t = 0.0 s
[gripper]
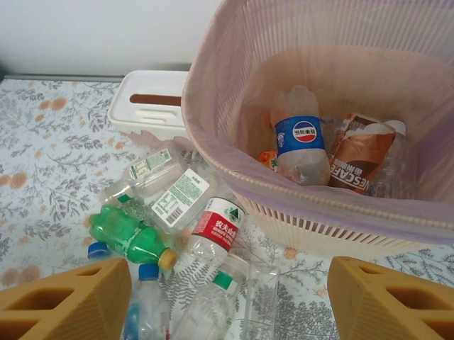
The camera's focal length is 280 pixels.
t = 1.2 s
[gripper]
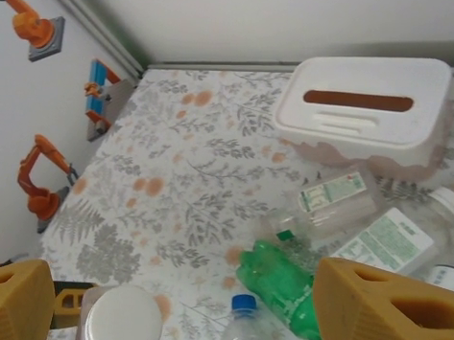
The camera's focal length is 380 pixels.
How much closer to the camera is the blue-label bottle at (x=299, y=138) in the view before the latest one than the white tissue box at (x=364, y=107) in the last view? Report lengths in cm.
13.9 cm

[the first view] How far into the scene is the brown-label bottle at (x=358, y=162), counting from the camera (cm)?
Approx. 29.7 cm

